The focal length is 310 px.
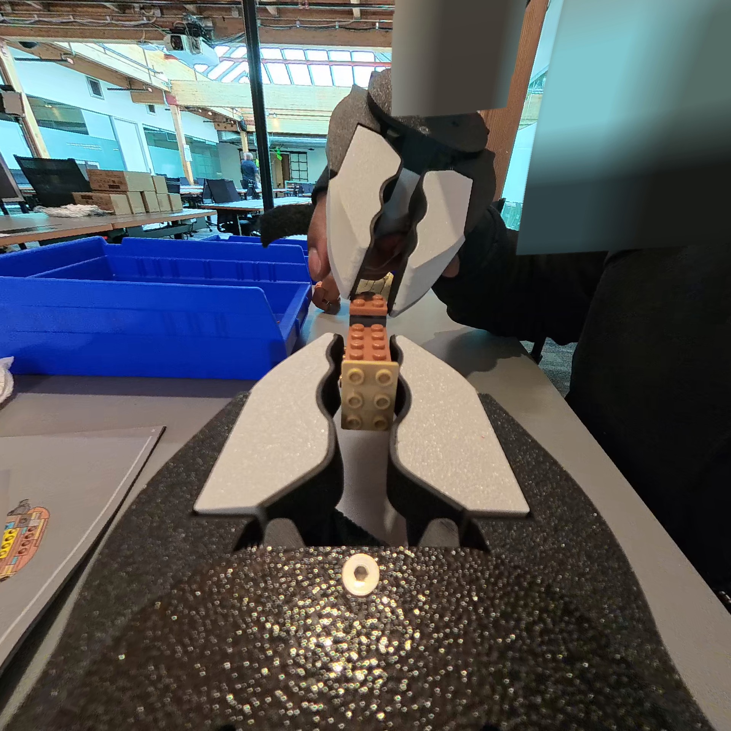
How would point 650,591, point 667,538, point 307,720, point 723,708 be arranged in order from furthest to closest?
1. point 667,538
2. point 650,591
3. point 723,708
4. point 307,720

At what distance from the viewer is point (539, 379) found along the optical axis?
1.153ft

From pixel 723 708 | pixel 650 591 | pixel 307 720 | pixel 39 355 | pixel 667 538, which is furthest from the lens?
pixel 39 355

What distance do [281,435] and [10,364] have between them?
0.363 m

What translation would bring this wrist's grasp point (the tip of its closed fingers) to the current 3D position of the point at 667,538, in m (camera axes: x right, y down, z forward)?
(0.189, 0.119, 0.049)

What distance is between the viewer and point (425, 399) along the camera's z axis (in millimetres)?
90

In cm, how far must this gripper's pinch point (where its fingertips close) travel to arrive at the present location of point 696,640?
21.5

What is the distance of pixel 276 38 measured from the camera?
4.476 m

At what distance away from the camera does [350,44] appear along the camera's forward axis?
14.811 feet

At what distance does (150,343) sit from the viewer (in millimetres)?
288

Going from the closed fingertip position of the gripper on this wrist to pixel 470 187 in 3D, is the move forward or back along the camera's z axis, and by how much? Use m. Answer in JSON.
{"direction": "forward", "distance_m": 0.020}

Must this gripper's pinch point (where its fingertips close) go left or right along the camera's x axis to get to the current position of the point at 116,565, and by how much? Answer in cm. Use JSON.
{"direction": "left", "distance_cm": 4.2}

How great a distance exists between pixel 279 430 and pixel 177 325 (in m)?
0.252

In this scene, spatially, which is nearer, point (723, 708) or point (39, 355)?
point (723, 708)

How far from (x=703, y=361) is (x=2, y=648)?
1.242ft

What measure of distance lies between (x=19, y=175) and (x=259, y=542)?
200.82 inches

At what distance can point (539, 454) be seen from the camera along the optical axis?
0.074 metres

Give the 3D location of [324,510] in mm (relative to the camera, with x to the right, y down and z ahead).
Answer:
(-10, 36, 76)

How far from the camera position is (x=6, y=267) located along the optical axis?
0.311m

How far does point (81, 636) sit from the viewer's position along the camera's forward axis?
4.5 centimetres

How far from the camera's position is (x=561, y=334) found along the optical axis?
14.78 inches

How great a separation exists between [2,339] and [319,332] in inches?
12.18

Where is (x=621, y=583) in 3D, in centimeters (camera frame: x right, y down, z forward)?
(4.3, 3.7, 5.2)

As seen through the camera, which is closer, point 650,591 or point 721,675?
point 721,675

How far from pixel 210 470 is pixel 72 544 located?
0.571 feet

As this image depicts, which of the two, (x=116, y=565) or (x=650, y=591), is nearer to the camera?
(x=116, y=565)

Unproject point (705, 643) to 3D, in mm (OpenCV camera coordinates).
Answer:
(163, 133, 147)
